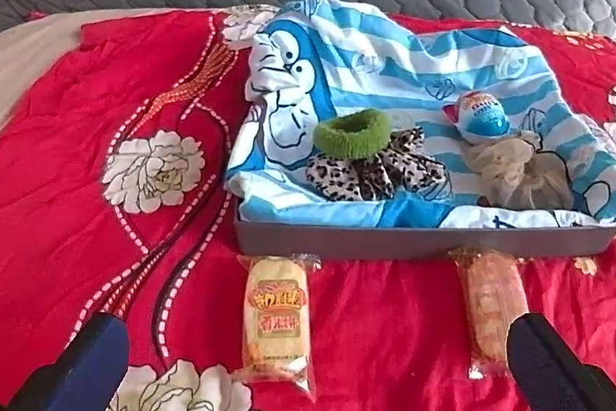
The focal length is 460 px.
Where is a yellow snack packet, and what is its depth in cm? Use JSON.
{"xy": [277, 321], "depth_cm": 26.9}
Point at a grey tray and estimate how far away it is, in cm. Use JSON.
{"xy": [419, 244], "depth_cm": 31.9}
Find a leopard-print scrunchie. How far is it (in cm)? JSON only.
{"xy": [373, 173], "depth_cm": 35.4}
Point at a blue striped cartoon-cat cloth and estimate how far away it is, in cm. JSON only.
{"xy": [403, 77], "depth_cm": 45.5}
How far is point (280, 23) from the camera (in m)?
0.423
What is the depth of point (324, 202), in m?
0.305
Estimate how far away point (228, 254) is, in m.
0.325
